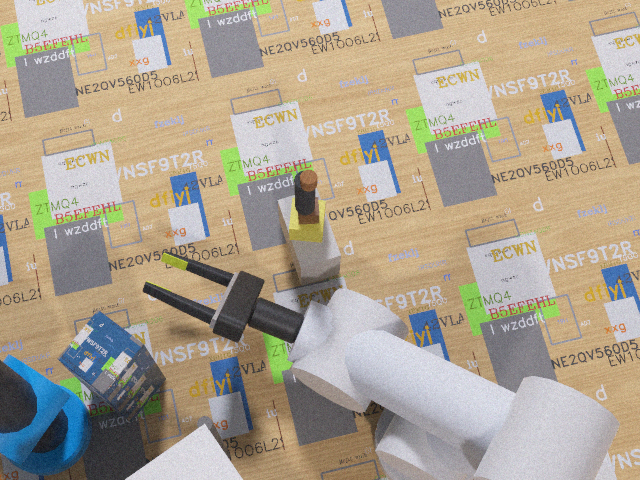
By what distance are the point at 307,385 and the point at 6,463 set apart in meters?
0.405

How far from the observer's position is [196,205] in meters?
1.490

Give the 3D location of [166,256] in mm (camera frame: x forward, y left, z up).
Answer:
(1374, 201, -22)

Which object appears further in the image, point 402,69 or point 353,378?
point 402,69

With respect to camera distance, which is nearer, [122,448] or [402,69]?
[122,448]

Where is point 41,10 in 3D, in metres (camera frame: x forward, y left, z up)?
(1.590, 0.422, 0.347)

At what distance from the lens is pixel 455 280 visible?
4.778 feet

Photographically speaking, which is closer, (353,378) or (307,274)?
(353,378)

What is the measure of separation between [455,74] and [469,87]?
0.029 m

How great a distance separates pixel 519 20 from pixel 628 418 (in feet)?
2.008

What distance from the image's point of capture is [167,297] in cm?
130.6

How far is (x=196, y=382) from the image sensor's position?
1407 millimetres

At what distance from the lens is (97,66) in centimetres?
156.0

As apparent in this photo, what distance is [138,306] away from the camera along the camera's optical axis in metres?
1.440

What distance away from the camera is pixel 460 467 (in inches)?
46.64

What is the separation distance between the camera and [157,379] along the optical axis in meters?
1.368

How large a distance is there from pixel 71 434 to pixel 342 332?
1.229 feet
